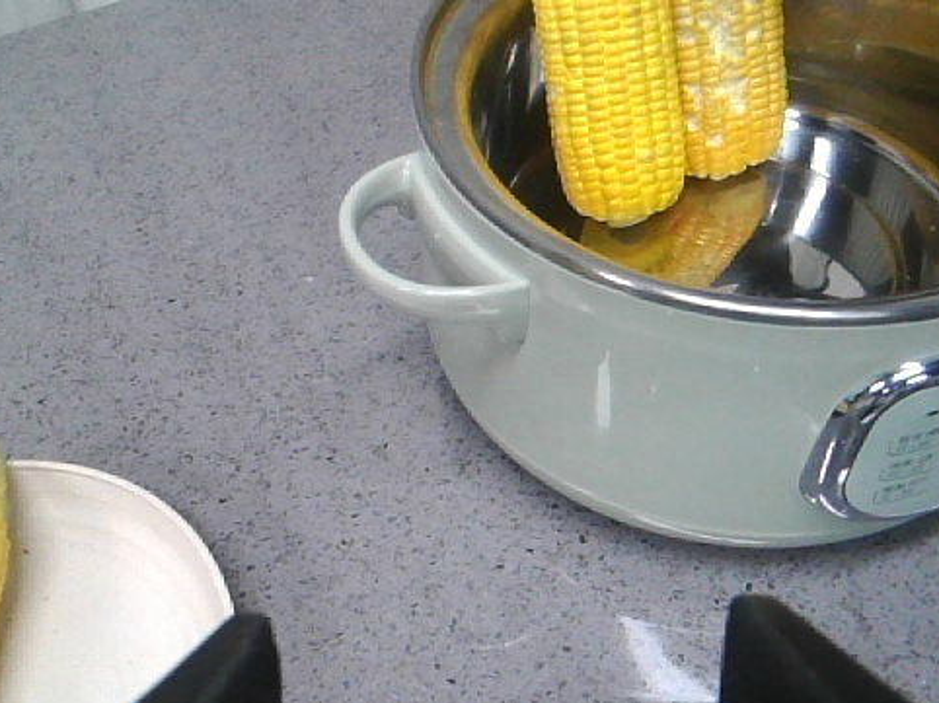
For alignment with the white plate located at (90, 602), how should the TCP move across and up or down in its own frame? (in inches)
left 5.6, down 4.4
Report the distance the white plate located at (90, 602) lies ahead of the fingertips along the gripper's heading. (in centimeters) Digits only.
20.0
